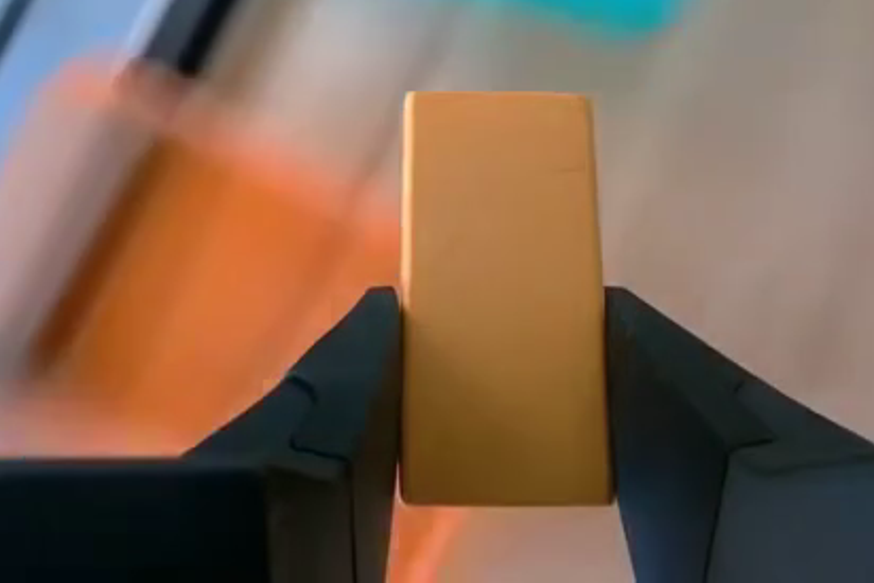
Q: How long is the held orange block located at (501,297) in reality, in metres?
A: 0.056 m.
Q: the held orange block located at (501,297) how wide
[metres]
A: 0.027 m.
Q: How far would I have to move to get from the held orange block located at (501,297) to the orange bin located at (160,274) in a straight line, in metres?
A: 0.221 m.
